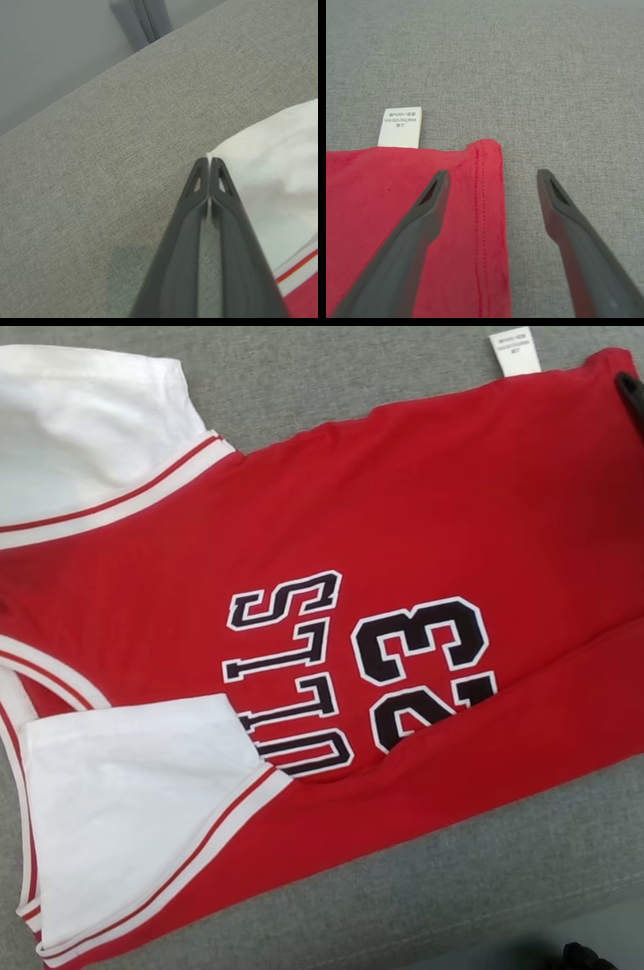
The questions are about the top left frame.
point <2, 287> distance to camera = 0.183 meters
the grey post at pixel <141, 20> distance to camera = 0.474 meters
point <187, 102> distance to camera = 0.185 meters
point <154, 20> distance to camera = 0.481 meters
